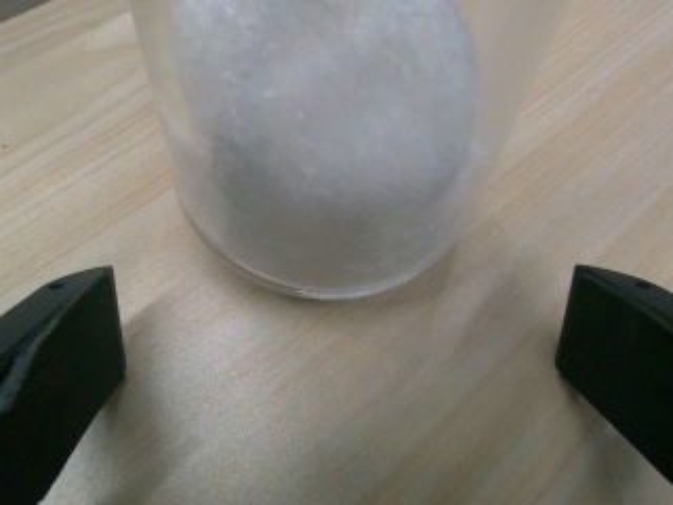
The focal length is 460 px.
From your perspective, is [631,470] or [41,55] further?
[41,55]

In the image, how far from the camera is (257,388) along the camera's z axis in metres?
0.104

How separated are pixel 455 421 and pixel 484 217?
2.20 inches

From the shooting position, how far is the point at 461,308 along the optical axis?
0.117 metres

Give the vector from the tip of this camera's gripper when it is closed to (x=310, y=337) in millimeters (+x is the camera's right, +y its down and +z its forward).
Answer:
(-6, 13, -4)

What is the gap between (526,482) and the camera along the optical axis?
100 mm

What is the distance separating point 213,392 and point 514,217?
0.092 meters

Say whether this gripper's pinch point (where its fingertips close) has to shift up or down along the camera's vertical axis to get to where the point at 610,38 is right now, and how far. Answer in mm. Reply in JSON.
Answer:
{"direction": "up", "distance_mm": 83}

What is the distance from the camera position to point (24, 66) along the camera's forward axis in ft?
0.481

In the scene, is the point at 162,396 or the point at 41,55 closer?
the point at 162,396

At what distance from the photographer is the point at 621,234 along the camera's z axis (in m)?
0.131

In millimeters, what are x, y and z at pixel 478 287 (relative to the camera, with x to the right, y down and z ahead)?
(36, 9, 120)

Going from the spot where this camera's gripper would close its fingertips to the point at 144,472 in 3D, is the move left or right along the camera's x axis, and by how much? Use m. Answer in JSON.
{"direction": "left", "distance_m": 0.040}

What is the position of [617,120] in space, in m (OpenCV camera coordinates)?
(0.087, -0.041, 0.151)

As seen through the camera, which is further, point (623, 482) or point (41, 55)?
point (41, 55)

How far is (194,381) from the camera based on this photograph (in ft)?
0.338

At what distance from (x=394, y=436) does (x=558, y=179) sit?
0.289ft

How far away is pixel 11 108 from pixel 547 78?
176 mm

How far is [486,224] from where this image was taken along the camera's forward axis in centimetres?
12.9

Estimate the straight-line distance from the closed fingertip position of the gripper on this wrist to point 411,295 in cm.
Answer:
2.0

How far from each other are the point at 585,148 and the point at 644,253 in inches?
1.42

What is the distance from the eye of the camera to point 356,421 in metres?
0.102

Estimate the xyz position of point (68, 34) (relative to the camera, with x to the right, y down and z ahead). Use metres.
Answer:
(-0.097, -0.079, 0.155)

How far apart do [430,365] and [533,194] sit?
0.197ft

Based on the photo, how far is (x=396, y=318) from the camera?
114 mm
